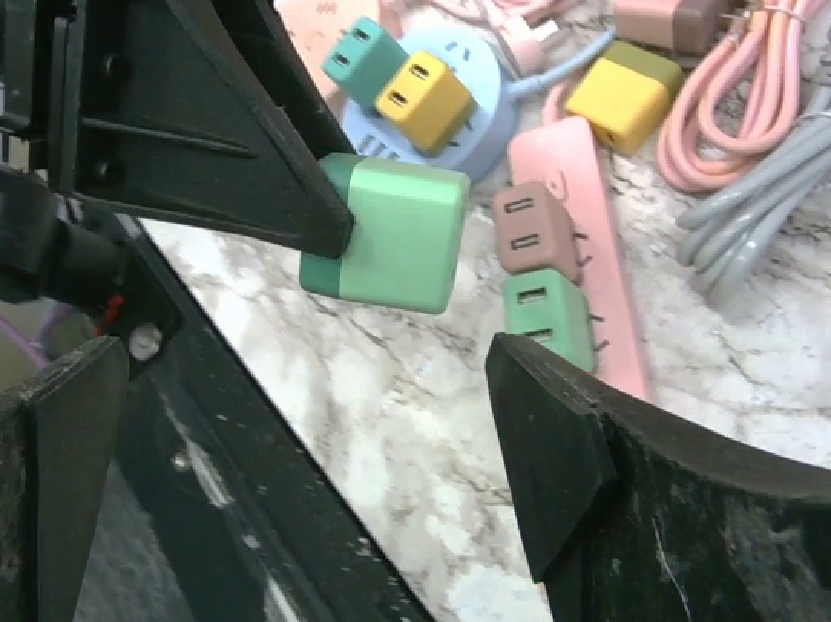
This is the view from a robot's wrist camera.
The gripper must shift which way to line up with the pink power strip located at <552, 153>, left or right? right
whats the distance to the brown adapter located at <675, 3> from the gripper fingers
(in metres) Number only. 0.274
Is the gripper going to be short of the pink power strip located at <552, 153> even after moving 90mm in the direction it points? yes
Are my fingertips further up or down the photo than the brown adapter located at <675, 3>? down
